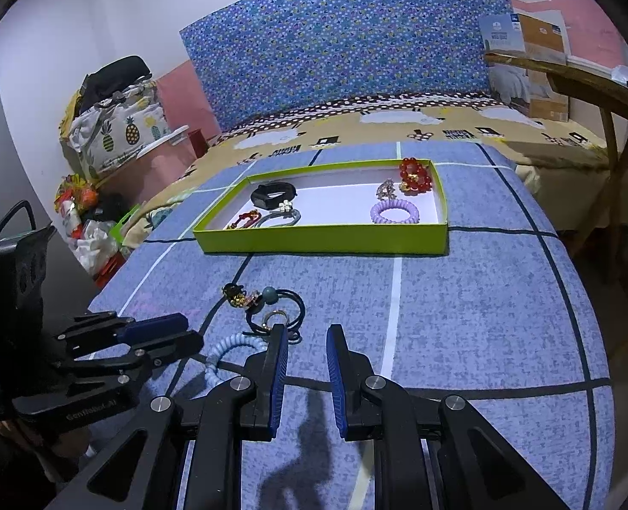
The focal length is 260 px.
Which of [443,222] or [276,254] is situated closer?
[443,222]

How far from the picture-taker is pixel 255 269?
26.2cm

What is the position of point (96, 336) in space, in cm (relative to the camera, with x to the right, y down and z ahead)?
(-15.8, 5.7, 13.5)

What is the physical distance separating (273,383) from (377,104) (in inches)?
54.31

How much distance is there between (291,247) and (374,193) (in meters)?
0.137

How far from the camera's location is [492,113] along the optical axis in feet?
2.671

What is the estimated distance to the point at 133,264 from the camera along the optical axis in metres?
0.344

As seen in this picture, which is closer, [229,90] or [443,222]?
[443,222]

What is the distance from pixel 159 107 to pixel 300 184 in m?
1.178

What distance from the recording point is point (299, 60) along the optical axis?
1.161 m

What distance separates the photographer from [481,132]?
636mm

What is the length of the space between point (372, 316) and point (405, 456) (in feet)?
0.470

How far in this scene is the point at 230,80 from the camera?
127.4cm

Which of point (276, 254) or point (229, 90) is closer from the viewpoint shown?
point (276, 254)

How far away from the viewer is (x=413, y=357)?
153mm

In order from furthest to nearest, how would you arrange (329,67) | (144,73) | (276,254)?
(329,67)
(144,73)
(276,254)

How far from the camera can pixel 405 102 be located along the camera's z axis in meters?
1.098

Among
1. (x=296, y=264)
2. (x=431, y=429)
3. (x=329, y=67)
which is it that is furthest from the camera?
(x=329, y=67)

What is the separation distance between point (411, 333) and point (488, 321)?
6.0cm

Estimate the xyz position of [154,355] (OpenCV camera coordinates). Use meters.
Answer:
(-0.099, 0.061, 0.132)

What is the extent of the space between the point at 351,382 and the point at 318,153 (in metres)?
0.478

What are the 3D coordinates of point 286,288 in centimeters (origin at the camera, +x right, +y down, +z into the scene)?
(-2.5, 3.0, 23.2)

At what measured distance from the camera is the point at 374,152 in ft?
1.414
